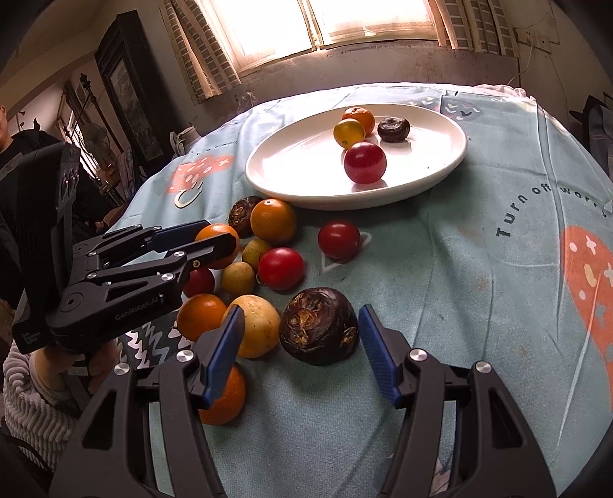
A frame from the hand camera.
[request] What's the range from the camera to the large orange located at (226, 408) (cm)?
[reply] Roughly 9.9 centimetres
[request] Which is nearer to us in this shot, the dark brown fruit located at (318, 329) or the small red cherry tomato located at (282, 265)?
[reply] The dark brown fruit
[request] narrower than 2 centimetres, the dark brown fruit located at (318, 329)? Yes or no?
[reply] No
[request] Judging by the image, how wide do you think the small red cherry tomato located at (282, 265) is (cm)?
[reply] Roughly 3.2 centimetres
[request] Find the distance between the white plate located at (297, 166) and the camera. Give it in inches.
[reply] Roughly 10.8 inches
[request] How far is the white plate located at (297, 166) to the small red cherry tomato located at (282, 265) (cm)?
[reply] Roughly 16.3 centimetres
